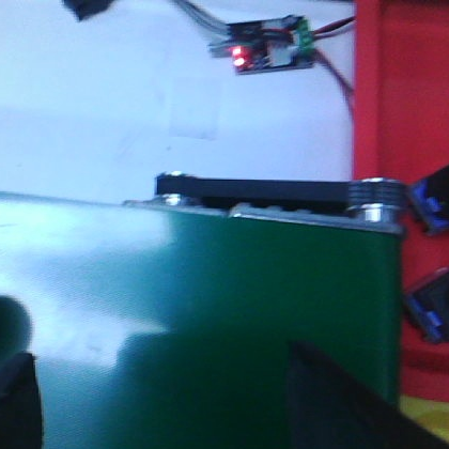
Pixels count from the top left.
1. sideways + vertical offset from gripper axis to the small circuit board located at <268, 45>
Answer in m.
Right 0.064 metres, up 0.071 metres
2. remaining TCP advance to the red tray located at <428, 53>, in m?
0.247 metres
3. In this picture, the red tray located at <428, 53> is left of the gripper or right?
Right
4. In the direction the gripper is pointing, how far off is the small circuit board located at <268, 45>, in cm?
25.1 centimetres
